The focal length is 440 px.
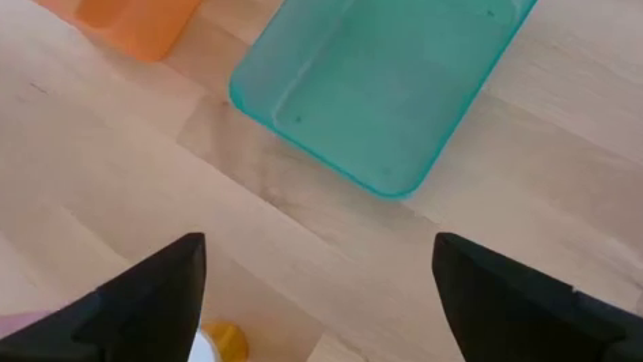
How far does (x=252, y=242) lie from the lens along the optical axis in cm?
31.2

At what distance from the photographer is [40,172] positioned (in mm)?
352

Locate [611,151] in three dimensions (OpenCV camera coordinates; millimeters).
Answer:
(180, -18, 288)

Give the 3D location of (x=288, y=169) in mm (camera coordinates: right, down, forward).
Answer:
(-24, -8, 319)

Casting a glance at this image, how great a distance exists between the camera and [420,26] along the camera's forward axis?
0.323 m

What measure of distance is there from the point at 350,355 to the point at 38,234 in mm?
262

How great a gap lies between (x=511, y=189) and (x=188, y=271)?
25.4 cm

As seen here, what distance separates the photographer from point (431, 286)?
288 millimetres

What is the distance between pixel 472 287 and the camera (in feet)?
0.308

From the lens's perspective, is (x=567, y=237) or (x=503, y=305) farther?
(x=567, y=237)

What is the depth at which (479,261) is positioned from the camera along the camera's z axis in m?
0.091

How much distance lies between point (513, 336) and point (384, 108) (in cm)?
24.7

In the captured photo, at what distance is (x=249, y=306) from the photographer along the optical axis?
0.993 feet

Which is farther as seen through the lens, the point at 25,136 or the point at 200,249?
the point at 25,136

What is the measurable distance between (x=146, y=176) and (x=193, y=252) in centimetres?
27.1

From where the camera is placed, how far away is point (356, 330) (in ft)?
0.949

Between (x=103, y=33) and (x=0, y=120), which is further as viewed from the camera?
(x=0, y=120)

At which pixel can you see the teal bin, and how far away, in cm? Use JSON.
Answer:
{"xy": [397, 52], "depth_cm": 32.2}
